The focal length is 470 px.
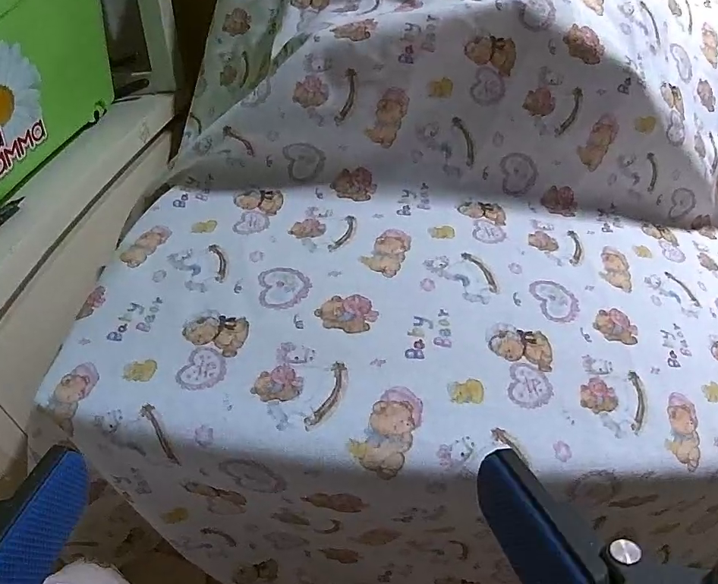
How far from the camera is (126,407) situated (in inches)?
8.04

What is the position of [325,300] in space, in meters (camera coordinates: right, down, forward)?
(-0.019, 0.005, 0.266)

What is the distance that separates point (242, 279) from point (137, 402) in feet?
0.334

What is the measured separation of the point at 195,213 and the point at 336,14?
0.205 meters

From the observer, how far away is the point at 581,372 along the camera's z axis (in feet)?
0.763

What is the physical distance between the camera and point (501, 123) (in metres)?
0.319

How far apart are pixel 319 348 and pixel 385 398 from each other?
4.5 cm

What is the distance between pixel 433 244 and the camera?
308 millimetres

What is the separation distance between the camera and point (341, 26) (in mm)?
295

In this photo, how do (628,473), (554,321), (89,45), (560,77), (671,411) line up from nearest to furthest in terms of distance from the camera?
(628,473) → (671,411) → (554,321) → (560,77) → (89,45)

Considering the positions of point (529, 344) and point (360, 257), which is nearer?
point (529, 344)

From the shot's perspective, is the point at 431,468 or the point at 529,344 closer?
the point at 431,468

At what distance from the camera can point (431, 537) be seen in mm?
258

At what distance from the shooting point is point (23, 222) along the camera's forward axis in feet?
0.974

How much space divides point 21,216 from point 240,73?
0.258 m

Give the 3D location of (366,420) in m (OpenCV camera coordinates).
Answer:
(0.005, 0.058, 0.208)

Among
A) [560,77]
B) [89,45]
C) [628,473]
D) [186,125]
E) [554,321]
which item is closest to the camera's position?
[628,473]

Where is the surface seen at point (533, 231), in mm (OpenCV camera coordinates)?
(130, -45, 326)

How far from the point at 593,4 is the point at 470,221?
20.5cm

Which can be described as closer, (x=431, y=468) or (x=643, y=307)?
(x=431, y=468)

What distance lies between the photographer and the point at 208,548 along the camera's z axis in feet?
0.927

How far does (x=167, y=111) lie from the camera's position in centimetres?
47.7

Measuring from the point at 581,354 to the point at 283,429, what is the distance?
16.8 cm
